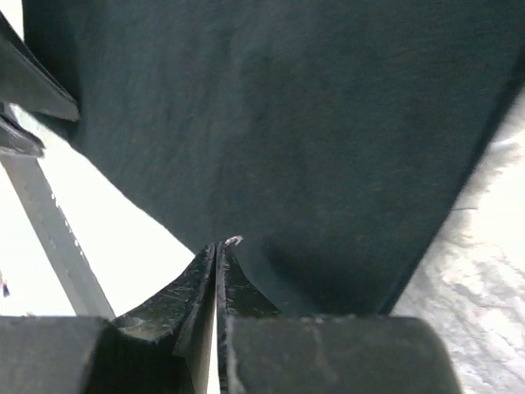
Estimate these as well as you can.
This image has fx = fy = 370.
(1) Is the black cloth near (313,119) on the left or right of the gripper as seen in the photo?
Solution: right
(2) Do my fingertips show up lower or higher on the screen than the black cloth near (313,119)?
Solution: lower
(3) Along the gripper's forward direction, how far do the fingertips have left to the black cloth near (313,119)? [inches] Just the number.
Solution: 1.5
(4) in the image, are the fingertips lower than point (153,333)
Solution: no
